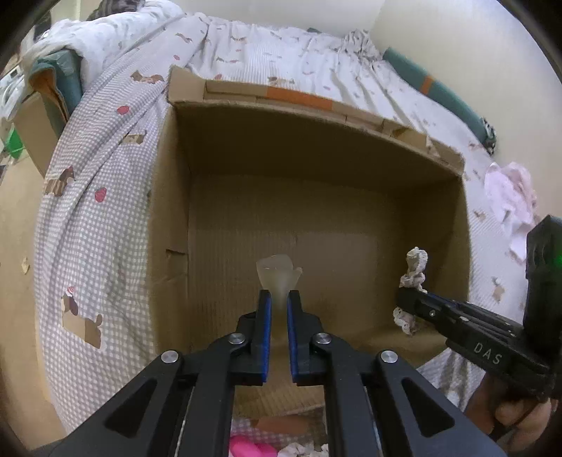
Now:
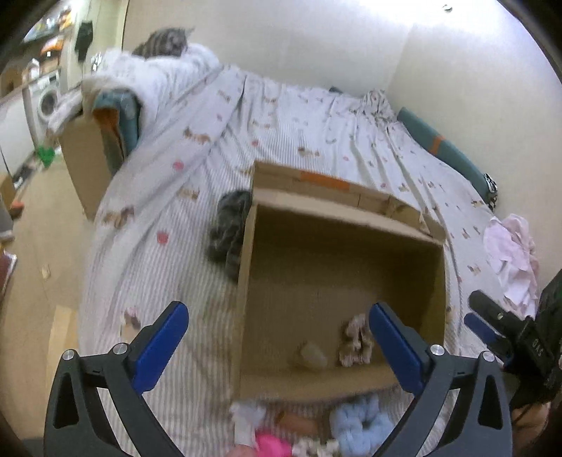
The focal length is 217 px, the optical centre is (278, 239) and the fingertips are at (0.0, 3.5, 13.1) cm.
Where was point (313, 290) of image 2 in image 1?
[290, 237]
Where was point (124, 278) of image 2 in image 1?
[61, 252]
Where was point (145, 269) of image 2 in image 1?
[81, 236]
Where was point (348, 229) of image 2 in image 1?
[336, 136]
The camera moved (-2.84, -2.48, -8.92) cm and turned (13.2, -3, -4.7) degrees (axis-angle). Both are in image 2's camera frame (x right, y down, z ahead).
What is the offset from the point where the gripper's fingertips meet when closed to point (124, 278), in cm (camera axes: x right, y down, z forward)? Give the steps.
Match in image 1: (61, 252)
Lens distortion: too large to triangulate
Depth ≈ 25.7 cm
Right of the camera ≈ -22.8 cm
Down from the camera ≈ 5.8 cm
Offset = (right, down, depth) - fingertips = (-22.8, 5.8, 25.7) - (0.0, 3.5, 13.1) = (-22.8, 2.3, 12.6) cm
Is that point where the fingertips would close? no
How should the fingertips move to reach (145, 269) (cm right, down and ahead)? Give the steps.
Match in image 1: (81, 236)
Lens distortion: too large to triangulate
Depth ≈ 27.7 cm
Right of the camera ≈ -19.9 cm
Down from the camera ≈ 4.4 cm
Offset = (right, down, depth) - fingertips = (-19.9, 4.4, 27.7) - (0.0, 3.5, 13.1) = (-19.9, 0.9, 14.6) cm
Is that point where the fingertips would close? no
